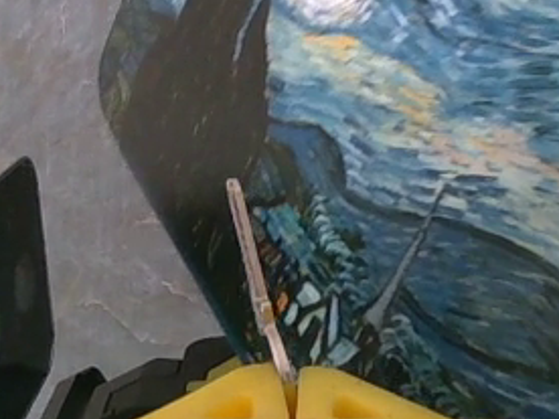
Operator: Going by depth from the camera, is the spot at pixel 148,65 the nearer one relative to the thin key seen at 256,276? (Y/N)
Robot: N
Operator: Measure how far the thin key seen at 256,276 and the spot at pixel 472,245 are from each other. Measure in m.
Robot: My estimate is 0.042m.
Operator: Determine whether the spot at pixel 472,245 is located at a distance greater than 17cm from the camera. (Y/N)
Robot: N
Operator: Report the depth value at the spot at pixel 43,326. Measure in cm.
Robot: Looks like 15.5cm.
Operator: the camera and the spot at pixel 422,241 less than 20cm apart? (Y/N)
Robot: Y
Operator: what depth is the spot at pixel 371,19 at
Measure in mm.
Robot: Approximately 110mm.
